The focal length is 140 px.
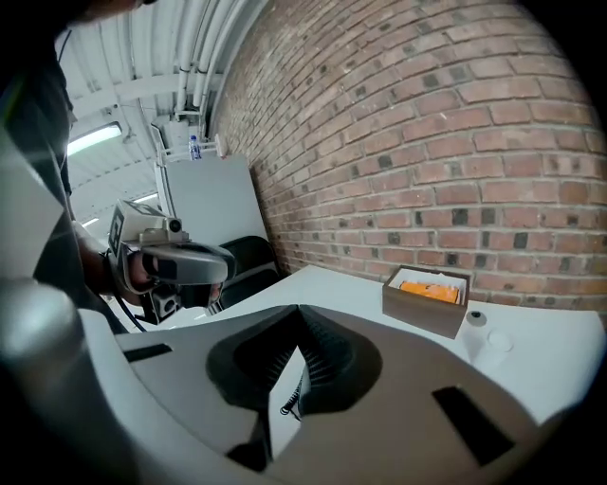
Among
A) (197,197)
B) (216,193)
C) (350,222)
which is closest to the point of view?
(350,222)

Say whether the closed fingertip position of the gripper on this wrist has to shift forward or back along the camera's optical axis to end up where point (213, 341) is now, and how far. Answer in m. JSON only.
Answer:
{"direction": "back", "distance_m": 0.056}

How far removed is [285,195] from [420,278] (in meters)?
0.717

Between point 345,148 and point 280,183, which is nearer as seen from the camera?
point 345,148

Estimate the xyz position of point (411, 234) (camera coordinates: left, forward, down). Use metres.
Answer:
(-0.329, 0.368, -0.010)

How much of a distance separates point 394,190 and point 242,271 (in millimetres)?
811

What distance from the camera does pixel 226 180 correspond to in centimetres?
77.4

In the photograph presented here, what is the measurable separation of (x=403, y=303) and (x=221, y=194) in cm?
95.4

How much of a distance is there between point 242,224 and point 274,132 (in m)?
0.563

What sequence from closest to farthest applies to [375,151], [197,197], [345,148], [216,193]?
1. [375,151]
2. [345,148]
3. [197,197]
4. [216,193]

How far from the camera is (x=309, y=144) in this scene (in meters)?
0.534

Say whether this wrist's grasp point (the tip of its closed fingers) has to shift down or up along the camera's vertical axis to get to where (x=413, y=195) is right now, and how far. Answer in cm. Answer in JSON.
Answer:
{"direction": "up", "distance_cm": 17.0}

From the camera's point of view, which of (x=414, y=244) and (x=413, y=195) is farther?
(x=414, y=244)

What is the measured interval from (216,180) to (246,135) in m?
0.463

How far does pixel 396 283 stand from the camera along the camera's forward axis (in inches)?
13.04

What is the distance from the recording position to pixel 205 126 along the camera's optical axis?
148.6 cm

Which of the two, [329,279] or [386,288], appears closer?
[386,288]

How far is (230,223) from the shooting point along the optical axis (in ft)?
2.623

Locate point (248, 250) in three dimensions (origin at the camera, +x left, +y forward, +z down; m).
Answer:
(0.311, 0.805, 0.074)

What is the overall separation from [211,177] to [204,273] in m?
0.834

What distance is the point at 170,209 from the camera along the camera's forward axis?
0.591 m

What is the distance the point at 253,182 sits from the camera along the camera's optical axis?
103.4 centimetres

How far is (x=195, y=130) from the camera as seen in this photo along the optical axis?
1479 millimetres

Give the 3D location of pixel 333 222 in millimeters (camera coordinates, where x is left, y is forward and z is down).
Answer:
(-134, 589, -66)

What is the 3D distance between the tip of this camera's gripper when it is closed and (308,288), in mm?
509

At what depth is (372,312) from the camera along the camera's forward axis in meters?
0.371

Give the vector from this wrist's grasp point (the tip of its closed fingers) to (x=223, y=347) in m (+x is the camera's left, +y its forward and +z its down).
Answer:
(0.027, -0.058, -0.006)
